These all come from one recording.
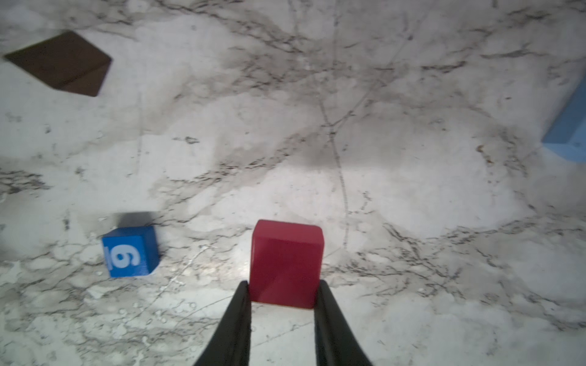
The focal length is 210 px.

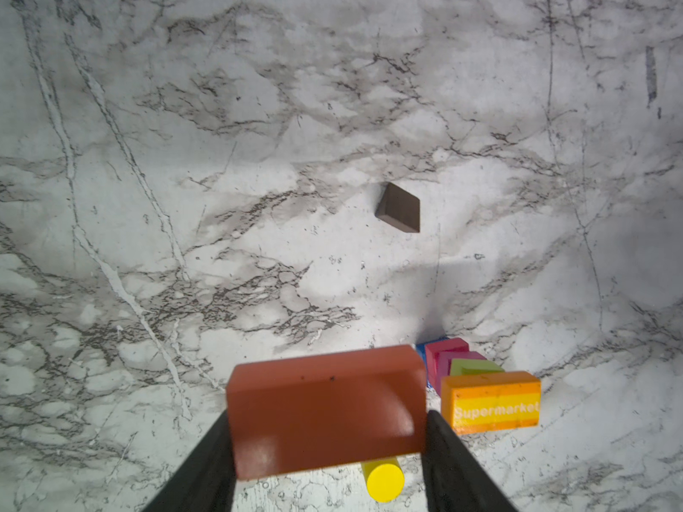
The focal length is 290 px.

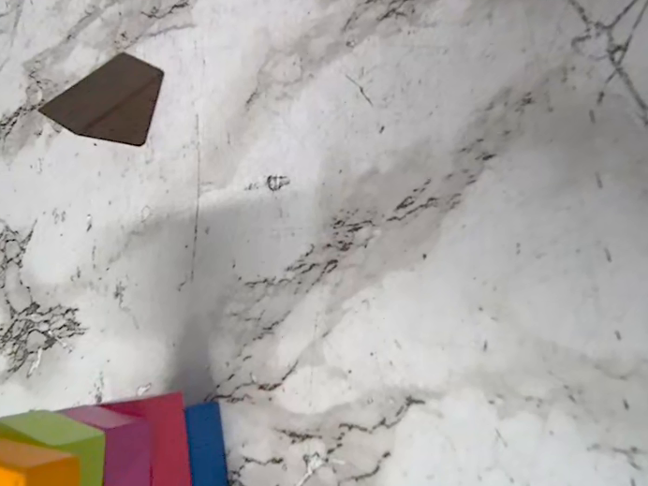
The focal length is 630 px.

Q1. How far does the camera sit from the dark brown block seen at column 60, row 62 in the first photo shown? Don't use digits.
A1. One hundred twenty-one millimetres

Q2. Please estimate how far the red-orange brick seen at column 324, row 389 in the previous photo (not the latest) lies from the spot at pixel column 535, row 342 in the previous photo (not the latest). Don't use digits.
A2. Two hundred fifty-five millimetres

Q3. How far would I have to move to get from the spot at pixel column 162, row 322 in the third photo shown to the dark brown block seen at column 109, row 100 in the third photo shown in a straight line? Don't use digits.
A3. Seventy-six millimetres

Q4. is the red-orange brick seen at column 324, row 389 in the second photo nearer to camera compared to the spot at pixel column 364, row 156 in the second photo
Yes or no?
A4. Yes

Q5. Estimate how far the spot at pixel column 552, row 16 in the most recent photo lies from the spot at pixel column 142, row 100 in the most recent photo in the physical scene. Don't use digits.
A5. One hundred forty-five millimetres

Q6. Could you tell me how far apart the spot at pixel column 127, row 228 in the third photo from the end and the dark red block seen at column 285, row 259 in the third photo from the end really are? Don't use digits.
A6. One hundred forty millimetres

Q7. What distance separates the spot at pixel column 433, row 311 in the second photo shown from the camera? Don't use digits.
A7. Two hundred forty-four millimetres

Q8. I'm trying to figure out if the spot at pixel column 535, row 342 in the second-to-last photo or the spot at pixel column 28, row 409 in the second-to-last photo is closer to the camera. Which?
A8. The spot at pixel column 28, row 409 in the second-to-last photo

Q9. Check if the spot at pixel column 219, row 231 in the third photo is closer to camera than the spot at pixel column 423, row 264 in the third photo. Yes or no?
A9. No

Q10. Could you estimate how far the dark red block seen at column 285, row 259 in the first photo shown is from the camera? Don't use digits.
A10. Eighty-three millimetres

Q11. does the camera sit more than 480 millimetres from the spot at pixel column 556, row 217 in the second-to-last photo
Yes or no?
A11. No

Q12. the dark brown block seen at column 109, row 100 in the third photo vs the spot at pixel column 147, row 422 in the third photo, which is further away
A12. The dark brown block seen at column 109, row 100 in the third photo

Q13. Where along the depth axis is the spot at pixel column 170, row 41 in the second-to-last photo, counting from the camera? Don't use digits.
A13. One hundred ninety-seven millimetres

